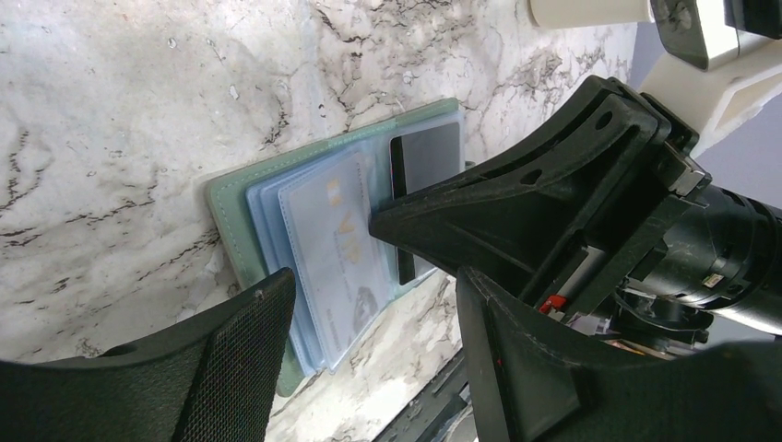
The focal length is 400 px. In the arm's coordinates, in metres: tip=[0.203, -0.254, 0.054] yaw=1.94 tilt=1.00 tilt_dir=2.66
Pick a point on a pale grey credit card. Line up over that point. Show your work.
Pale grey credit card: at (324, 202)
Where the gripper would land: (314, 254)
Gap right in the image ≈ 0.007 m
Gap up in the image ≈ 0.022 m
Image right, in the arm's axes = (cos(yaw), sin(yaw)) = (cos(1.94), sin(1.94)) = (-0.361, 0.933)
Image up, in the arm's axes = (-sin(yaw), cos(yaw)) = (-0.933, -0.361)
Move = gap right × image right + gap up × image up = 0.007 × (-0.361, 0.933) + 0.022 × (-0.933, -0.361) = (-0.023, -0.001) m
Goal = tip + move = (0.203, -0.254) + (-0.023, -0.001) = (0.180, -0.255) m
Distance to move = √((-0.023)² + (-0.001)²) = 0.023 m
Lined up before the move (within 0.02 m)? 0.023 ≥ 0.02, so no
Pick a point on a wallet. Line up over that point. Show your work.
Wallet: at (294, 204)
Where the gripper would land: (314, 254)
Gap right in the image ≈ -0.008 m
Gap up in the image ≈ 0.023 m
Image right, in the arm's axes = (cos(yaw), sin(yaw)) = (cos(1.94), sin(1.94)) = (-0.361, 0.933)
Image up, in the arm's axes = (-sin(yaw), cos(yaw)) = (-0.933, -0.361)
Move = gap right × image right + gap up × image up = -0.008 × (-0.361, 0.933) + 0.023 × (-0.933, -0.361) = (-0.019, -0.016) m
Goal = tip + move = (0.203, -0.254) + (-0.019, -0.016) = (0.184, -0.270) m
Distance to move = √((-0.019)² + (-0.016)²) = 0.025 m
Lined up before the move (within 0.02 m)? 0.025 ≥ 0.02, so no
